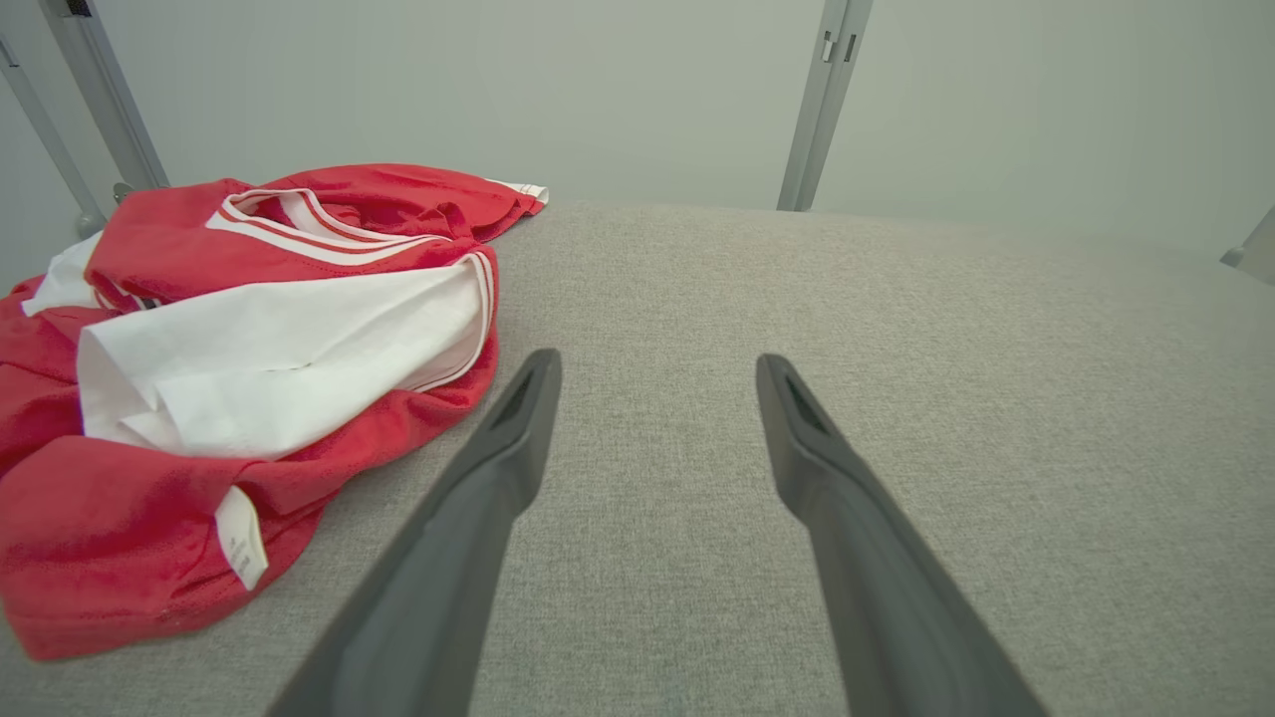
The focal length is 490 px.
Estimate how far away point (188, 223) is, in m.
0.244
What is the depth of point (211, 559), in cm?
15.7
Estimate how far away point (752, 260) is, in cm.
35.4
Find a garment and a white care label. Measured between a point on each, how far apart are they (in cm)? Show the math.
Garment: at (117, 576), depth ≈ 14.5 cm
White care label: at (236, 511), depth ≈ 15.1 cm
Offset in the image plane ≈ 4.3 cm
Depth offset = 15.1 − 14.5 = 0.6 cm
Distance = √(offset in the image plane² + depth offset²) = √(4.3² + 0.6²) = 4.3 cm
